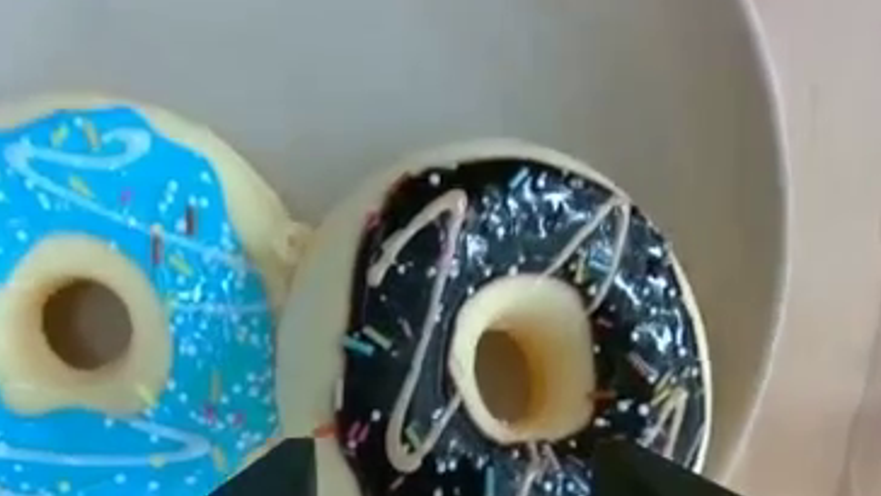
Determine if the beige bowl at pixel (356,37) sits right or left of the blue donut in the picture.
Answer: right
down or up in the image to keep the gripper away from the beige bowl at pixel (356,37)?
Answer: down
To get the blue donut to the beige bowl at pixel (356,37), which way does it have to go in the frame: down or up?
Answer: up
